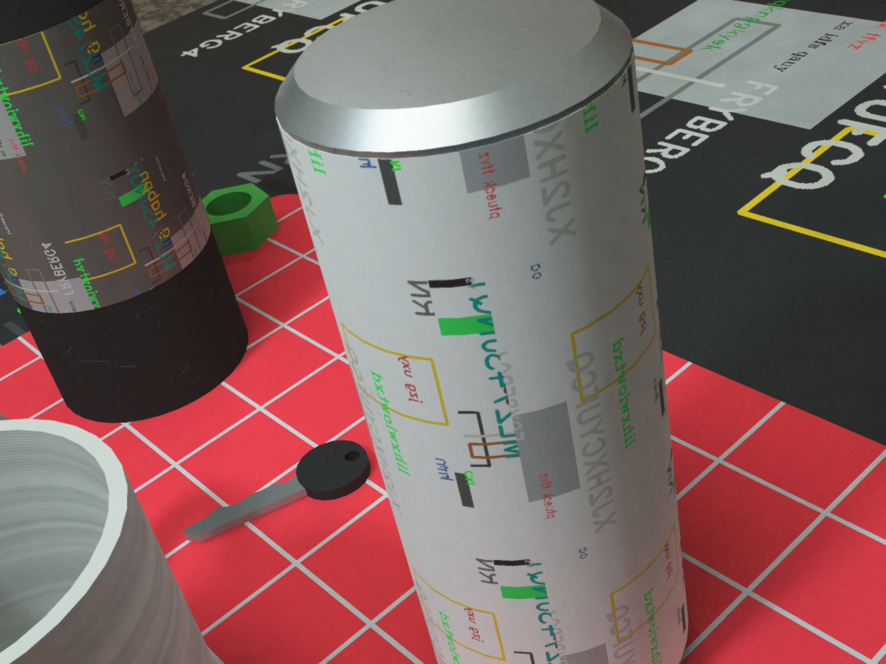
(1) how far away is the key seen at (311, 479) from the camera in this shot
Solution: Roughly 29.2 cm.
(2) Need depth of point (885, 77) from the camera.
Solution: Maybe 42.2 cm.
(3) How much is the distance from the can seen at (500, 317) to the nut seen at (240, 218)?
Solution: I'd say 25.0 cm.
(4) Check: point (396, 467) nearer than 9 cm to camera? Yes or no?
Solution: No
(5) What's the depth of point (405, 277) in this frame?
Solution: I'd estimate 15.9 cm.
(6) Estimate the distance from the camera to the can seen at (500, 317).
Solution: The camera is 16.1 cm from the can seen at (500, 317).
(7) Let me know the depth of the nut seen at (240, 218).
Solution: Around 39.5 cm.
